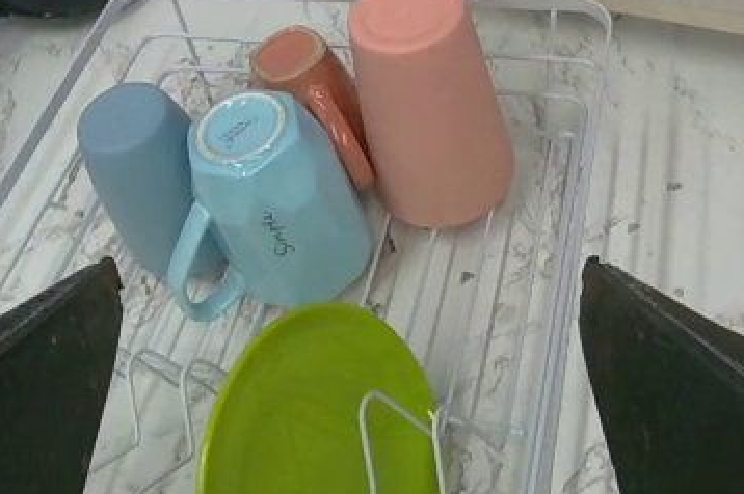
1. Using column numbers that increase to the right, is the column of the light-blue mug at [281, 206] the bigger number compared with the salmon-pink mug at [437, 133]?
no
2. If someone pokes the left side of the light-blue mug at [281, 206] from the camera's perspective, does it slide closer or farther with respect to the salmon-pink mug at [437, 133]?
closer
